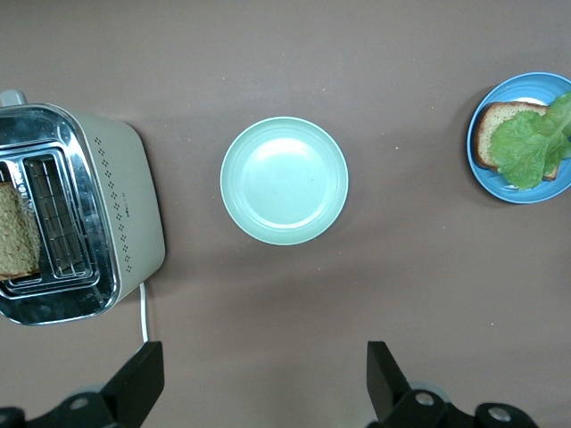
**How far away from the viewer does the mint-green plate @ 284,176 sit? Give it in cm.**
55.5

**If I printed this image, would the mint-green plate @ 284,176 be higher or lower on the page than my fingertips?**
higher

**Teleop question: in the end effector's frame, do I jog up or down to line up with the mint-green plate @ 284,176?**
up

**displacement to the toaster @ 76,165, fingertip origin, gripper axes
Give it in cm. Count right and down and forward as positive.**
[-22.2, -10.1, +22.1]

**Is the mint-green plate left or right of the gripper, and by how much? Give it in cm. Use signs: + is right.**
+0.3

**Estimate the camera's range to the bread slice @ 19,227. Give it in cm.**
38.7

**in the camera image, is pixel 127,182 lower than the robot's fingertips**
no

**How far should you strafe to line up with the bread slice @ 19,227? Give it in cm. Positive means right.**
-29.4

